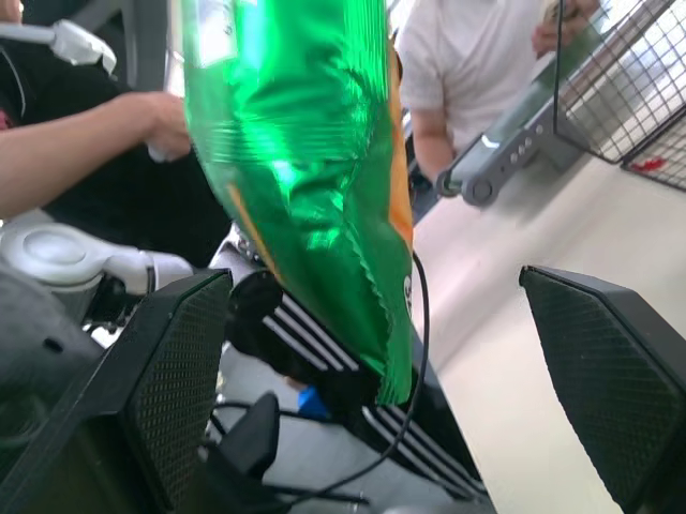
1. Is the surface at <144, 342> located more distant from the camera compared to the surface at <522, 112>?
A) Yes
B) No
B)
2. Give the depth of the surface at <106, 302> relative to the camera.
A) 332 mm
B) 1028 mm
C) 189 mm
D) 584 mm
A)
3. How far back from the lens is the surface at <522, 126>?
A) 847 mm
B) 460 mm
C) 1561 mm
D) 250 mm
B)
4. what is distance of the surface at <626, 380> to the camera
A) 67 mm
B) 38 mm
A)
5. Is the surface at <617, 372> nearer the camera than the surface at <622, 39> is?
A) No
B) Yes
B)
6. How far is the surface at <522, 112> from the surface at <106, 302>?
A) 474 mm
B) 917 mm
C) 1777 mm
A)
